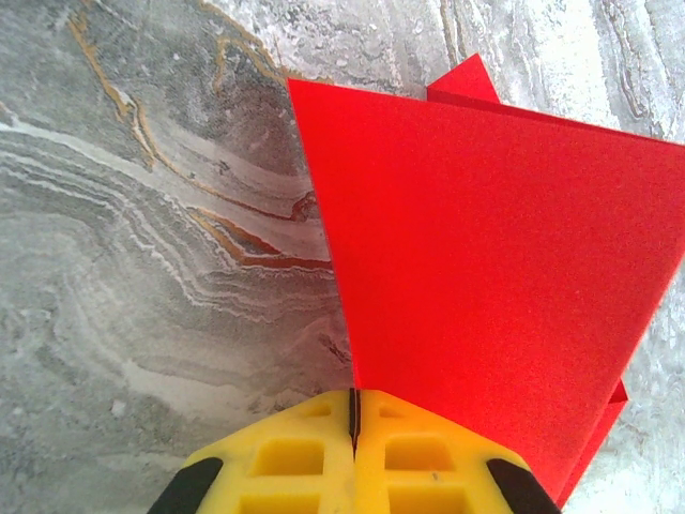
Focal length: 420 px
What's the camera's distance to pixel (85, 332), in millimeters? 73 mm
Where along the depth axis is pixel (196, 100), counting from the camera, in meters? 0.082 m
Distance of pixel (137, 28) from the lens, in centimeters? 7.5 cm
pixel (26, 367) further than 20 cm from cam nope
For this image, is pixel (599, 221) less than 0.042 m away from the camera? nope
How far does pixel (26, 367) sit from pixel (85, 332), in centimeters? 1.0 cm
